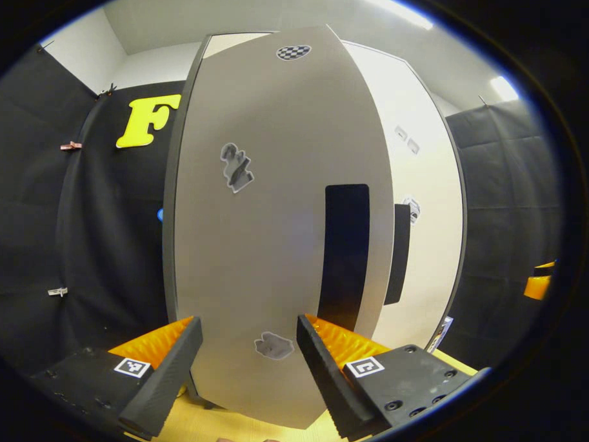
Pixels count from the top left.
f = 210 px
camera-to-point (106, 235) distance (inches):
21.5
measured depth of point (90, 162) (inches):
19.9
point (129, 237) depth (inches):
23.2
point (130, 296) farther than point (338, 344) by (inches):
18.6
